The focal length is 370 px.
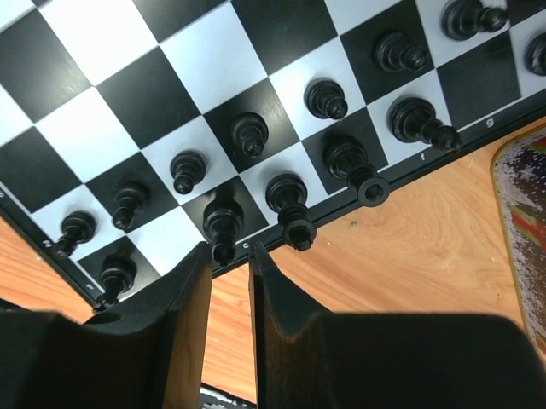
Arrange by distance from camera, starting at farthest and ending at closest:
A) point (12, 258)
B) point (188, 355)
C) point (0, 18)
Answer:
1. point (12, 258)
2. point (0, 18)
3. point (188, 355)

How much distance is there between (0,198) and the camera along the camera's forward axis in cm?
15.8

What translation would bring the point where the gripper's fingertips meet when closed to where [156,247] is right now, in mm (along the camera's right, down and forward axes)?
(-41, 3, 31)

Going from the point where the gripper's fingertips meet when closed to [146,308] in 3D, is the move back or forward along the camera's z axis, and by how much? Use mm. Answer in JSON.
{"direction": "back", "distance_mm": 70}

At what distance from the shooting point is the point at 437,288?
0.785ft

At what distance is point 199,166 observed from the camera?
0.16 metres

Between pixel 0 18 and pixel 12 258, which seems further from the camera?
pixel 12 258

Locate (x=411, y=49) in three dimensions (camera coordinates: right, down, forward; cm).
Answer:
(4.9, -5.5, 13.3)

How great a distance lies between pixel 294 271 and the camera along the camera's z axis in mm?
219

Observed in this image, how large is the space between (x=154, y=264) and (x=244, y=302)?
66mm

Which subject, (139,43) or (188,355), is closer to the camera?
(188,355)

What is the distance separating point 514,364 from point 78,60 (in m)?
0.16

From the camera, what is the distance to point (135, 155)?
15.6 cm

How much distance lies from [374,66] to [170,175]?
0.324 feet

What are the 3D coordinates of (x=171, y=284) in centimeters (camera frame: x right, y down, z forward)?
(-2.7, 2.1, 9.5)

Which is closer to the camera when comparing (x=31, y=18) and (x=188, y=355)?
(x=188, y=355)

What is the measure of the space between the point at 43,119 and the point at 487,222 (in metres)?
0.24

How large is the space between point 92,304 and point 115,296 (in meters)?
0.03

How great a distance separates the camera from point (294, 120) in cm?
15.9

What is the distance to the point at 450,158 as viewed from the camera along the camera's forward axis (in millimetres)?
178

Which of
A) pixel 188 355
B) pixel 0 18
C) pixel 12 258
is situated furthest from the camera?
pixel 12 258

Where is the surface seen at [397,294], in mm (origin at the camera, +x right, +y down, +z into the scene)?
(78, 57, 238)

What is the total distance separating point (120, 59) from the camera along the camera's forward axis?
0.14m

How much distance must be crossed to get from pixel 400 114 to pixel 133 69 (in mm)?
111

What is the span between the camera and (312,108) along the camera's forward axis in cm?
15.1

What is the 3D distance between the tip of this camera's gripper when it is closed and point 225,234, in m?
0.01

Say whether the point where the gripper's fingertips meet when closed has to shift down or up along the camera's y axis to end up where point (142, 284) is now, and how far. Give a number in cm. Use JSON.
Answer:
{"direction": "down", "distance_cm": 2.3}
